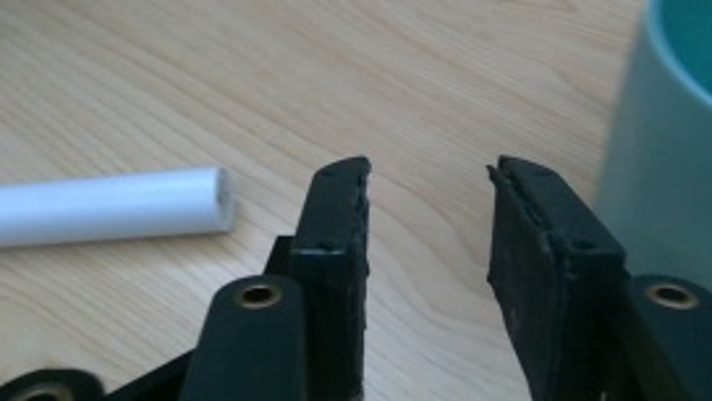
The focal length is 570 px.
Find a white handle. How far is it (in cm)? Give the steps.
Location: (158, 203)
Edges: (28, 183), (33, 241)
Size in the image = √((33 - 28)² + (241 - 183)²) = 58 px
Actual size ≈ 2.3 cm
Distance = focal length · actual size / size in the image = 570 · 2.3 / 58 = 22.6 cm
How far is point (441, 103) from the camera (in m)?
0.265
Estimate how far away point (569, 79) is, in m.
0.270
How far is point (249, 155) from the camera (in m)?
0.252
